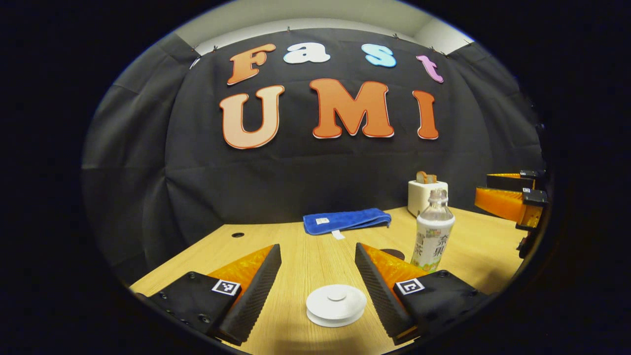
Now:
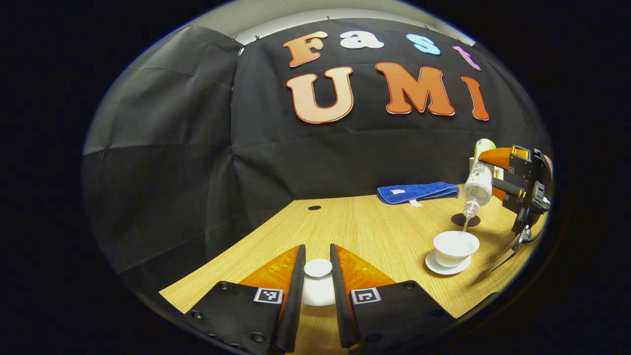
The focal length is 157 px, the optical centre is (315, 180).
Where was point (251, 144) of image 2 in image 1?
[182, 167]
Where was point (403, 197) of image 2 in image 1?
[326, 228]
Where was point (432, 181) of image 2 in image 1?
[365, 207]
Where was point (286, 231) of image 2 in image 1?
[202, 260]
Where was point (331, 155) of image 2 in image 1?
[253, 181]
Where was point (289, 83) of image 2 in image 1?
[221, 103]
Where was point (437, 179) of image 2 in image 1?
[372, 204]
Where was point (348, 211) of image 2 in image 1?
[265, 241]
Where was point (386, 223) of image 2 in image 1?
[295, 258]
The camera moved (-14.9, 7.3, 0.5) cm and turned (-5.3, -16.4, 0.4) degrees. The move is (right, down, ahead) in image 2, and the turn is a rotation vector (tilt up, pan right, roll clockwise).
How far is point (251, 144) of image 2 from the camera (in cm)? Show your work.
Same point in image 1: (182, 167)
Lens distortion: too large to triangulate
Estimated depth ≈ 70.5 cm
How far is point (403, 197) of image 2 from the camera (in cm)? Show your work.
Same point in image 1: (326, 228)
Lens distortion: too large to triangulate
Estimated depth ≈ 57.6 cm
